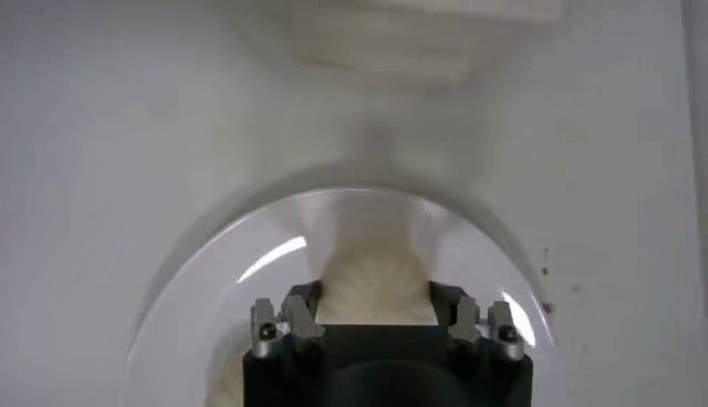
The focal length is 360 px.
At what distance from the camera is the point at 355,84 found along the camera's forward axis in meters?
0.30

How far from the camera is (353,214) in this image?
26.9cm

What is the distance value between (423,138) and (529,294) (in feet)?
0.50

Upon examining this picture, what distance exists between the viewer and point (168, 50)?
0.948 feet

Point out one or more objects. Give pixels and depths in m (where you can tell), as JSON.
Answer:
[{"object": "baozi", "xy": [375, 271]}, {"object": "plate", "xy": [222, 288], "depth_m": 0.265}]

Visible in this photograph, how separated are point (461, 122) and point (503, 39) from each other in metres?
0.09

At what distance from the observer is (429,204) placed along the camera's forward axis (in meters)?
0.27

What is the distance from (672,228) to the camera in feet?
1.05

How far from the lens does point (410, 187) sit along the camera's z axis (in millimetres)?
298

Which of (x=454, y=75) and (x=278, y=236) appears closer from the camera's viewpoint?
(x=278, y=236)

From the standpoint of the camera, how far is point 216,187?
0.930 feet

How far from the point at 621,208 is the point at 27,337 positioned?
1.595 feet

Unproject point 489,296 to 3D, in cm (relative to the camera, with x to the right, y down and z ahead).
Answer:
(10.4, 7.3, 28.7)

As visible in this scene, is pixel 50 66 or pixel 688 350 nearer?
pixel 50 66

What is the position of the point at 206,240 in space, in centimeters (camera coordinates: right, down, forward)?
(-11.8, 2.8, 28.0)

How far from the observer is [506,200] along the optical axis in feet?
1.00

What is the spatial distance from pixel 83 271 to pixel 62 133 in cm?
10.8
